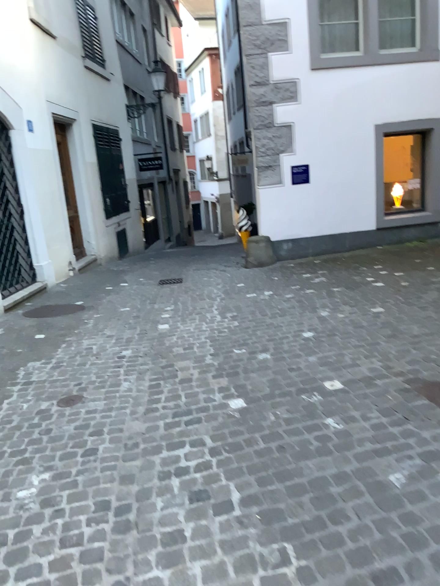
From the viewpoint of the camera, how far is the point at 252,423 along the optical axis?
2.62 metres

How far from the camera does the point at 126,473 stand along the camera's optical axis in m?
2.32

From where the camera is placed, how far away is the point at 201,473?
7.34 feet

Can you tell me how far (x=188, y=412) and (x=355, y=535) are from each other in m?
1.33

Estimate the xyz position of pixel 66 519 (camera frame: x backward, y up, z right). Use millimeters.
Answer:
(-2021, -964, -630)

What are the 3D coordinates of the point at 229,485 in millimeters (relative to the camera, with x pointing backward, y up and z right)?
(-2117, -861, 44)

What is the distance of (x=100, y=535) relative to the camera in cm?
191

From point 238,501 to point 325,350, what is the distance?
1713 mm

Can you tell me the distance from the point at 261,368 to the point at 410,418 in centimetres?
114

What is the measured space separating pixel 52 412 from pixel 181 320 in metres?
1.97

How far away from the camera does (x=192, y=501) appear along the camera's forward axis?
2.05 m

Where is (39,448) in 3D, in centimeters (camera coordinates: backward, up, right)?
(-261, -87, -96)

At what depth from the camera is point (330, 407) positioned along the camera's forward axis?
8.73 feet

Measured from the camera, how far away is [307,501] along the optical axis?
1.94 m

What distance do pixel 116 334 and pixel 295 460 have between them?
8.90 feet

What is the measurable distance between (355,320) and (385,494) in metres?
2.30

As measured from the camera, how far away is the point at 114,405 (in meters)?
3.07

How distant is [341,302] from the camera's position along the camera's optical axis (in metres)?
4.70
